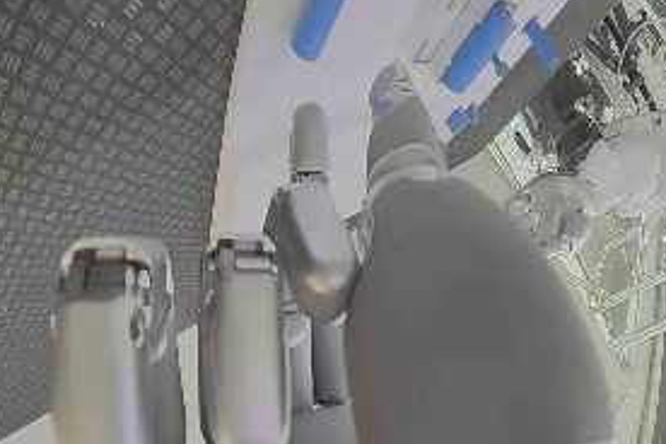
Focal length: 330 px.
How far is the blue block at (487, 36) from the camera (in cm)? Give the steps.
True size ≈ 6.6 cm
Edge pixels: (447, 87), (510, 8)
Apparent size = sqrt((510 - 447)^2 + (87 - 8)^2) = 101 px
Depth = focal length * true size / apparent size = 330 * 6.6 / 101 = 21.6 cm
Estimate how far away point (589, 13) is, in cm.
43.1
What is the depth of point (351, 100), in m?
0.213
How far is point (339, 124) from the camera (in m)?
0.228
